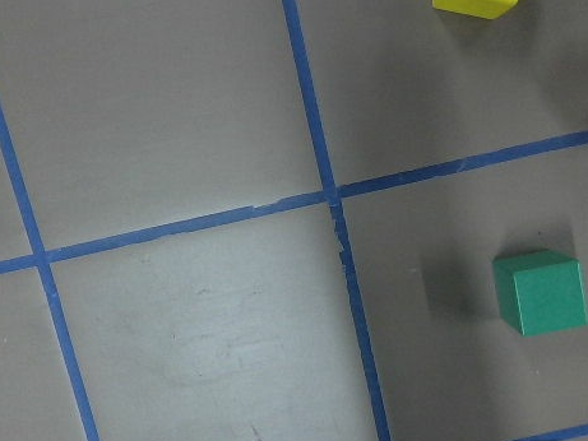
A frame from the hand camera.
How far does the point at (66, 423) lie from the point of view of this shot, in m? 0.493 m
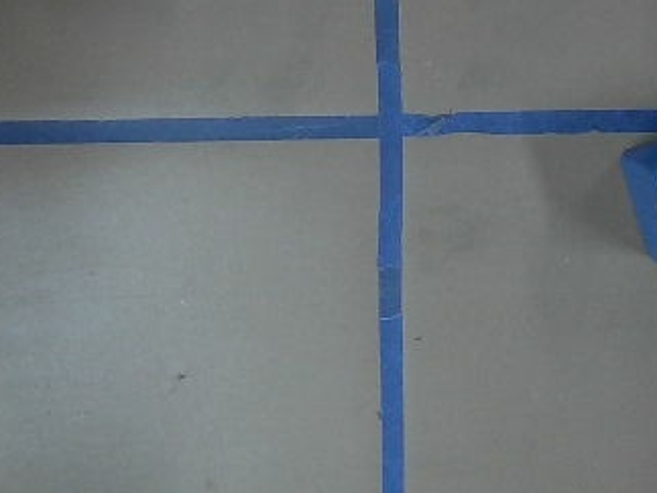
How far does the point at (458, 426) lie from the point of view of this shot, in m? 0.426 m
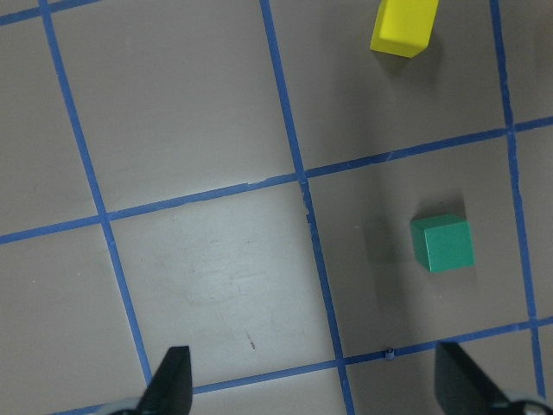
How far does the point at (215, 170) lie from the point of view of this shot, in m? 0.465 m
